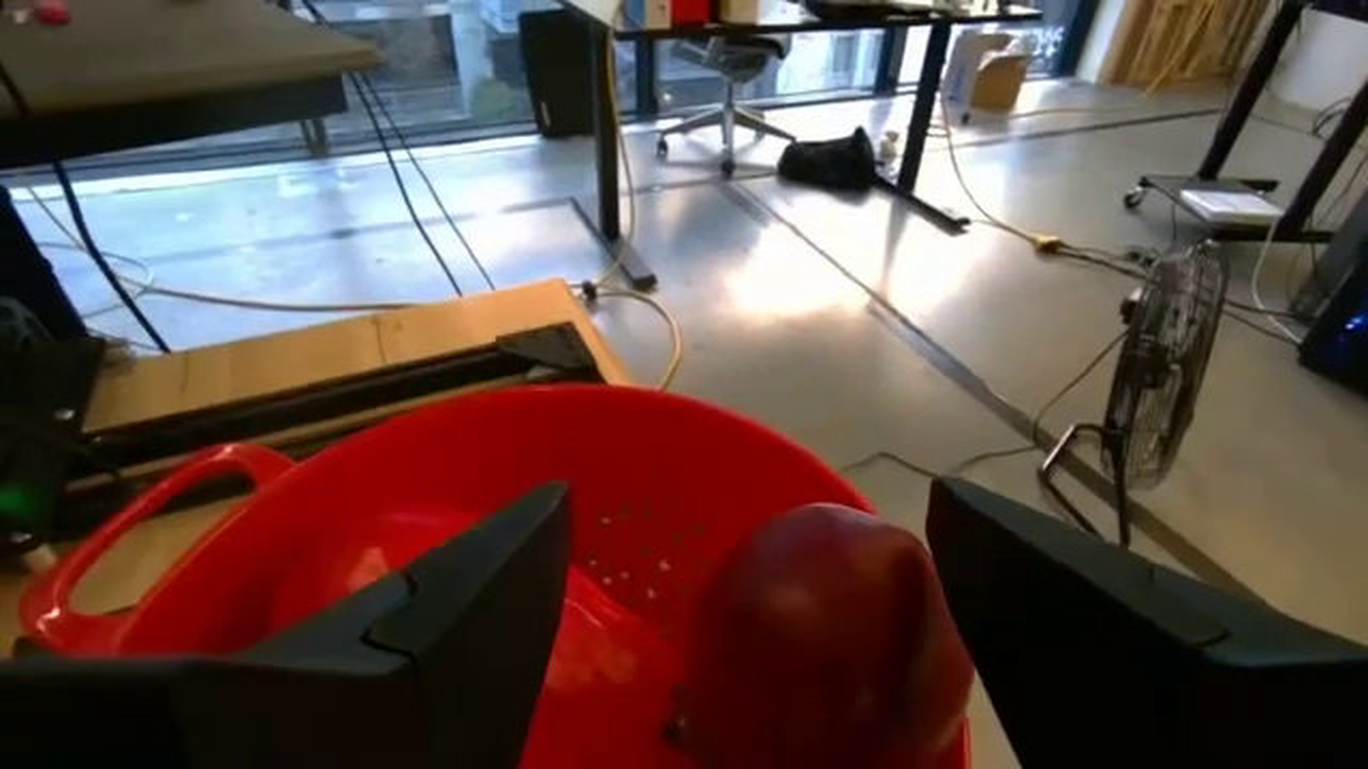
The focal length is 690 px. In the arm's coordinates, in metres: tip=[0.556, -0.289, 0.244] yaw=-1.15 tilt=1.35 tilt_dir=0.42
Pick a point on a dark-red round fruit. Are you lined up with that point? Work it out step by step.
Dark-red round fruit: pixel (824, 620)
Spot straight below the gripper: (760, 545)
Error right in the picture ~ 0.008 m
Error up in the picture ~ -0.014 m
Picture right, in the arm's axes = (cos(yaw), sin(yaw)) = (cos(-1.15), sin(-1.15)) = (0.408, -0.913)
Picture up, in the arm's axes = (-sin(yaw), cos(yaw)) = (0.913, 0.408)
Move = error right * picture right + error up * picture up = 0.008 * (0.408, -0.913) + (-0.014) * (0.913, 0.408) = (-0.010, -0.013) m
Goal = tip + move = (0.556, -0.289) + (-0.010, -0.013) = (0.546, -0.302) m
Distance to move = sqrt((-0.010)**2 + (-0.013)**2) = 0.016 m
Lined up (within 0.02 m)? 0.016 < 0.02, so yes
